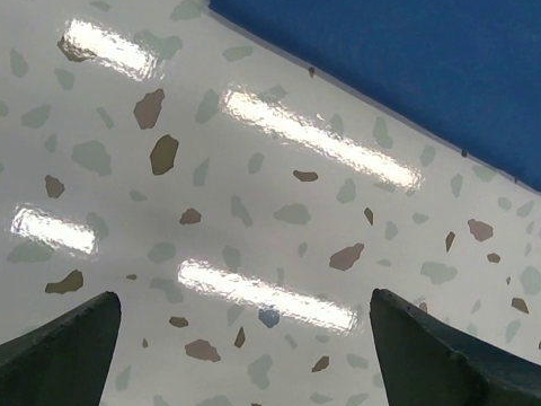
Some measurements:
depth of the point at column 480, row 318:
11 in
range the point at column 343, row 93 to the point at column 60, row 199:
6 in
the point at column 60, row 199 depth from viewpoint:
8 in
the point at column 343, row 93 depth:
9 in
